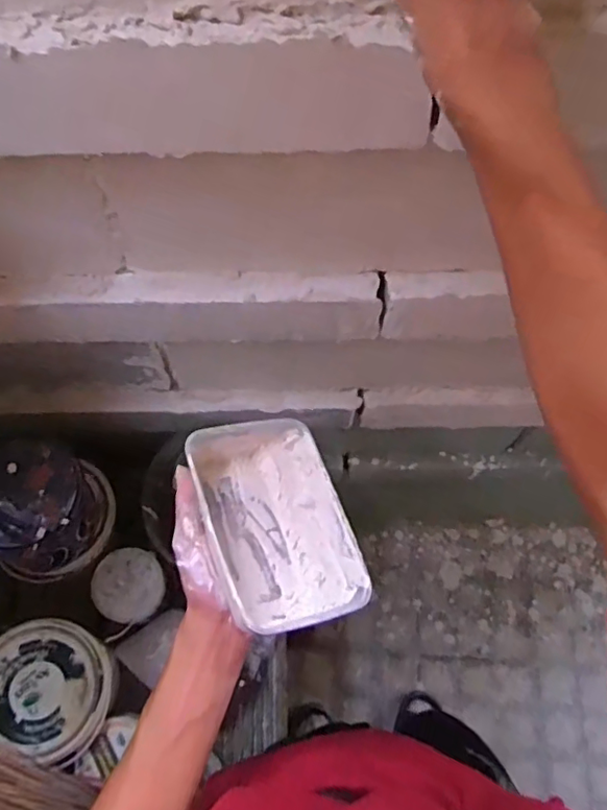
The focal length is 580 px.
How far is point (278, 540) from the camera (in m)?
0.449
